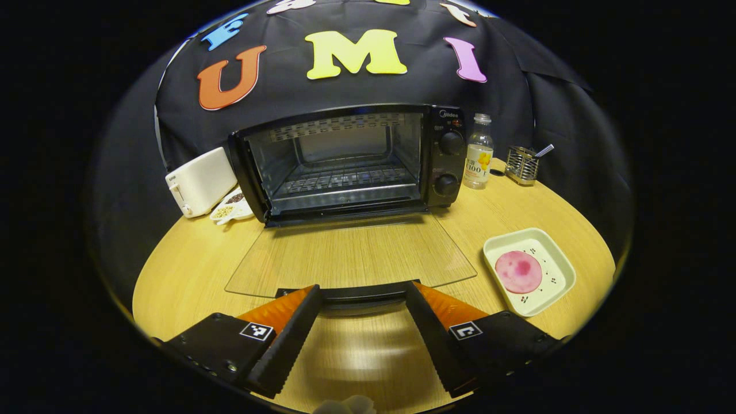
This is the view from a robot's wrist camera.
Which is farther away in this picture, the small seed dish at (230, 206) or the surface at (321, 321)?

The small seed dish at (230, 206).

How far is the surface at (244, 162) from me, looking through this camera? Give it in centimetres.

21.2 centimetres.

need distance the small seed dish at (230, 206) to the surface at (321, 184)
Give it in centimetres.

24.4 centimetres.

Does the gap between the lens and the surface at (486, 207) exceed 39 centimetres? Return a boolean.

False

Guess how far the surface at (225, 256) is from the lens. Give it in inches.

9.2 inches.

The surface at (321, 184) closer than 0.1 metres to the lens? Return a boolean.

False

